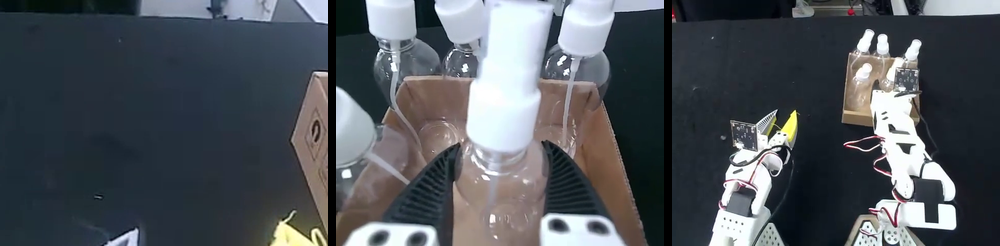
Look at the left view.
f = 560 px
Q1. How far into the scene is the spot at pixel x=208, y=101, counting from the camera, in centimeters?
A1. Maybe 40.8 centimeters.

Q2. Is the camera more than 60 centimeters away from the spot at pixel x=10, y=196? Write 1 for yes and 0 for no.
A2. 0

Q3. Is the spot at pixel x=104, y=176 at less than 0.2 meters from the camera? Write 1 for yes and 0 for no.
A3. 0

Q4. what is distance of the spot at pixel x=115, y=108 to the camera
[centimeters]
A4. Roughly 38.3 centimeters from the viewpoint.

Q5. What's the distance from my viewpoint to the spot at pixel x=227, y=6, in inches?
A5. Around 67.7 inches.

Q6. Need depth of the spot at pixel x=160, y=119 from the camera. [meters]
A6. Depth: 0.381 meters.

